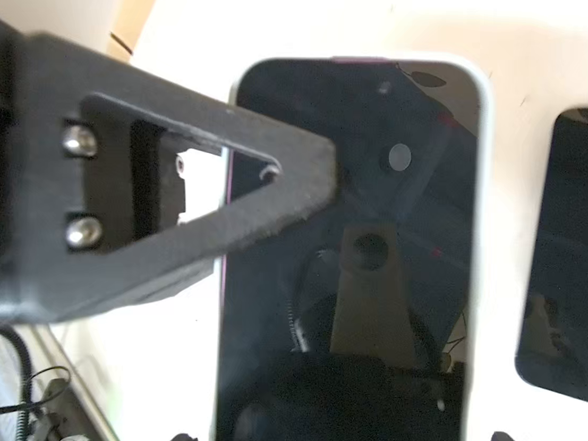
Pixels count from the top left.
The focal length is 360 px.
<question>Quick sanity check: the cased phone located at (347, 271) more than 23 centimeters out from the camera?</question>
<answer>no</answer>
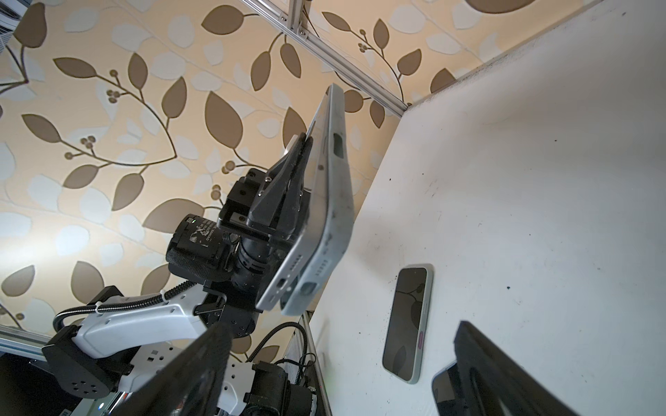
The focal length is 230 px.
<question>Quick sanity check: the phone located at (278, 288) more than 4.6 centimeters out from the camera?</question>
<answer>yes</answer>
